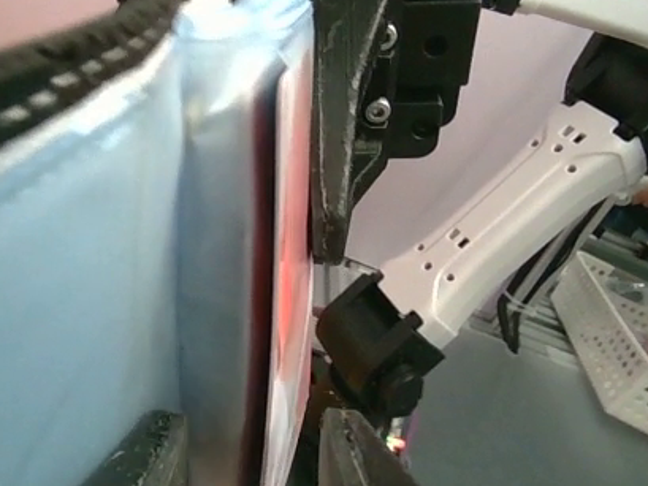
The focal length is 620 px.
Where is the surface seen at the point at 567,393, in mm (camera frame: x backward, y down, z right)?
(-774, 177, 285)

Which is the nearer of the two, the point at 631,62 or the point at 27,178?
the point at 27,178

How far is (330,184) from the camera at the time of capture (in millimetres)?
116

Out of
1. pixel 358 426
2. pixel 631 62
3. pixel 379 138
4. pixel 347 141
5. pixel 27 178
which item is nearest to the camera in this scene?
pixel 27 178

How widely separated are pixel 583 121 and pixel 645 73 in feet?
0.148

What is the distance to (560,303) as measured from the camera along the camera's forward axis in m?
0.938

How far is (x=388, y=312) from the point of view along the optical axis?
461 mm

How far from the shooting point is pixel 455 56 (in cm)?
18.1

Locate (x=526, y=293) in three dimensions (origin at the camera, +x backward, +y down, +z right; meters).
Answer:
(-0.822, 0.064, 0.254)

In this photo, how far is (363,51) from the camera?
0.132m

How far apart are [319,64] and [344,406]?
0.392m

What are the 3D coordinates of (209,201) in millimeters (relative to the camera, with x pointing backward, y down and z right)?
(-70, -5, -13)

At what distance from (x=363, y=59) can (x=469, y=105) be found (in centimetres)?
62.2

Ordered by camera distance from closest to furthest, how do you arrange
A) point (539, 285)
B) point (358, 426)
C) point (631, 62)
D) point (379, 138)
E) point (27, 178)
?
point (27, 178) < point (358, 426) < point (379, 138) < point (631, 62) < point (539, 285)

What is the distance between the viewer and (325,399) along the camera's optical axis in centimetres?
50.5

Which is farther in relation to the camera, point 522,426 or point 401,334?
point 522,426

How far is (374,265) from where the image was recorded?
2.724ft

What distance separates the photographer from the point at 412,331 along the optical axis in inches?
17.47

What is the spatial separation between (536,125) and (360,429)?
706 mm

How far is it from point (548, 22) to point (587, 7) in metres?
0.369

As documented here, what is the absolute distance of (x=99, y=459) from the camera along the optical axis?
0.238 ft

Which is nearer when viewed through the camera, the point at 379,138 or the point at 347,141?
the point at 347,141

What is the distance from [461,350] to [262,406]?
0.688 meters
